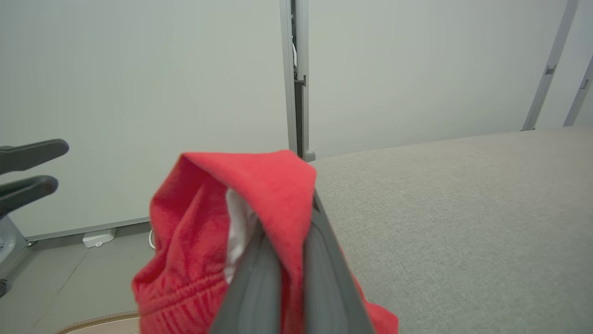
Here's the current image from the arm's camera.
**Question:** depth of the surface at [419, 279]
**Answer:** The surface at [419, 279] has a depth from the camera of 23.6 centimeters.

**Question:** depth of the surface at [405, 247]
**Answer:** The surface at [405, 247] has a depth from the camera of 27.3 centimeters.

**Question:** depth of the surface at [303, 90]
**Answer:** The surface at [303, 90] has a depth from the camera of 73.0 centimeters.

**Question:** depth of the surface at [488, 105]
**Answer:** The surface at [488, 105] has a depth from the camera of 91.3 centimeters.

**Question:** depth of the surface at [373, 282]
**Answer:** The surface at [373, 282] has a depth from the camera of 24.7 centimeters.

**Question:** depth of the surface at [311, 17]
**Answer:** The surface at [311, 17] has a depth from the camera of 63.7 centimeters.

